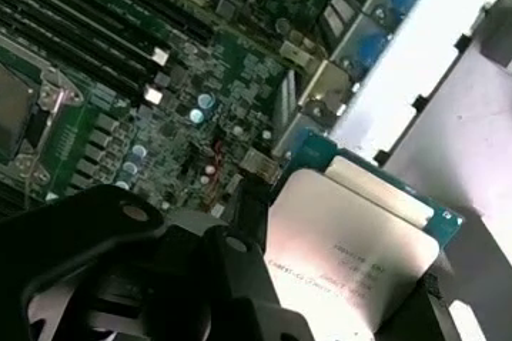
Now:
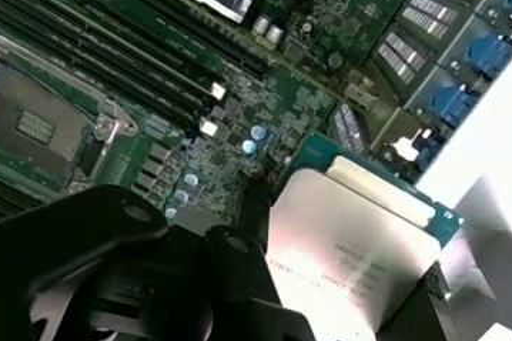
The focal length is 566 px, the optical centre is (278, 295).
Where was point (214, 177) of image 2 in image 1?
[164, 149]
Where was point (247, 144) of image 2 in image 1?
[195, 114]
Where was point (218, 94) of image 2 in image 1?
[161, 60]
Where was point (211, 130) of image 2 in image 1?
[156, 98]
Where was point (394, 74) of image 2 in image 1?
[331, 33]
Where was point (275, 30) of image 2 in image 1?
out of view
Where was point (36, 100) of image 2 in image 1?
out of view
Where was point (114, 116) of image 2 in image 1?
[59, 85]
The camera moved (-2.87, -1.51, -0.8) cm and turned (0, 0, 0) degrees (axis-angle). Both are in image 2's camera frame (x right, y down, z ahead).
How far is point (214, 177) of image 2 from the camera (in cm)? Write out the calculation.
Same point in image 1: (164, 149)
Lens distortion: small
Without the rotation = (164, 149) rotated by (0, 0, 0) degrees = (164, 149)
Disparity in x = 164 - 214 = -50 px
Pixels from centre = 164 - 278 = -114 px
Depth = (focal length · move right - pixels from centre · move ahead) / disparity = (566 · (-2.87) - (-114) · (-0.8)) / (-50) = (-1624.42 - 91.2) / (-50) = -1715.62 / (-50) = 34.3 cm
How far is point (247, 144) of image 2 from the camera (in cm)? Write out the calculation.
Same point in image 1: (195, 114)
Lens distortion: small
Without the rotation = (195, 114) rotated by (0, 0, 0) degrees = (195, 114)
Disparity in x = 195 - 247 = -52 px
Pixels from centre = 195 - 278 = -83 px
Depth = (focal length · move right - pixels from centre · move ahead) / disparity = (566 · (-2.87) - (-83) · (-0.8)) / (-52) = (-1624.42 - 66.4) / (-52) = -1690.82 / (-52) = 32.5 cm
